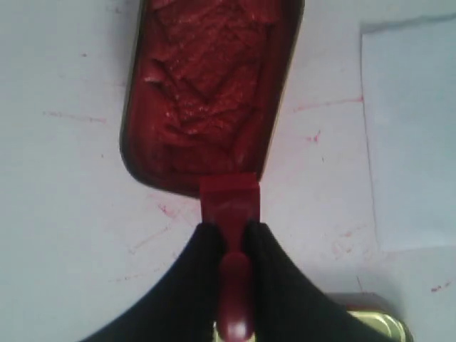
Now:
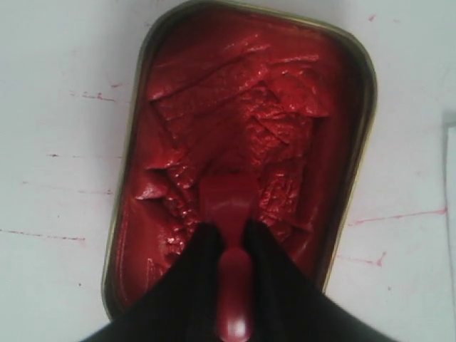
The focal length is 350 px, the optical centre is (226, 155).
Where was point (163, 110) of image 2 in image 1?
[162, 17]
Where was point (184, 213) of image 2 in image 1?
[177, 96]
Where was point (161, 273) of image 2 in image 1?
[161, 139]
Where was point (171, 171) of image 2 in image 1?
[167, 64]
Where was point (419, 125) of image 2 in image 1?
[344, 35]
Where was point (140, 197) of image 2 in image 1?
[146, 78]
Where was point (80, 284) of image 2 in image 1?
[102, 155]
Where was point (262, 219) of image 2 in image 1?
[231, 103]
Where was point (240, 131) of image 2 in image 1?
[217, 36]
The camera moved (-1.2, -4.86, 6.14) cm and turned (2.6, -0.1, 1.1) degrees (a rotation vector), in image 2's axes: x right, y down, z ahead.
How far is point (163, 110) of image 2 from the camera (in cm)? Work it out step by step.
Match in image 1: (162, 17)
Lens distortion: small
Corrected for the turn = (162, 17) rotated by (-2.6, 0.1, -1.1) degrees = (161, 36)
Shift in y = 36 − 110 = -74 px
Pixels from centre = 36 − 155 = -119 px
Depth = (focal length × move down − pixels from centre × move ahead) / shift = (350 × (-4.86) − (-119) × 6.14) / (-74) = (-1701 − (-730.66)) / (-74) = -970.34 / (-74) = 13.1 cm
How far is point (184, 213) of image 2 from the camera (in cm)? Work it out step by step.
Match in image 1: (177, 96)
Lens distortion: small
Corrected for the turn = (177, 96) rotated by (-2.6, 0.1, -1.1) degrees = (177, 113)
Shift in y = 113 − 213 = -100 px
Pixels from centre = 113 − 155 = -42 px
Depth = (focal length × move down − pixels from centre × move ahead) / shift = (350 × (-4.86) − (-42) × 6.14) / (-100) = (-1701 − (-257.88)) / (-100) = -1443.12 / (-100) = 14.4 cm
